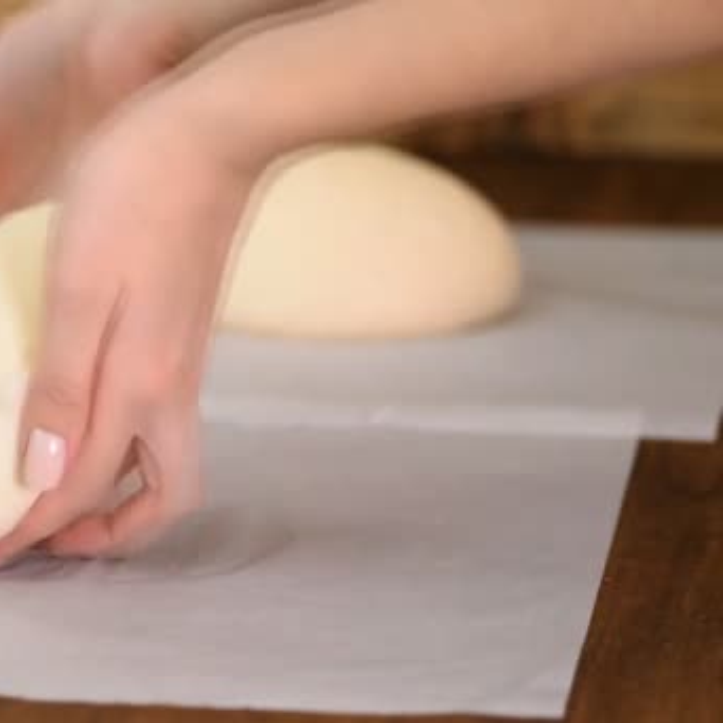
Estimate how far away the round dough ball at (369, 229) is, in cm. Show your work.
Opposite edges: (228, 261), (521, 261)
Physical size ≈ 13.5 cm
Apparent size = 521 - 228 = 293 px
Focal length ≈ 3690 px
Depth = focal length * physical size / apparent size = 3690 * 13.5 / 293 = 170.0 cm
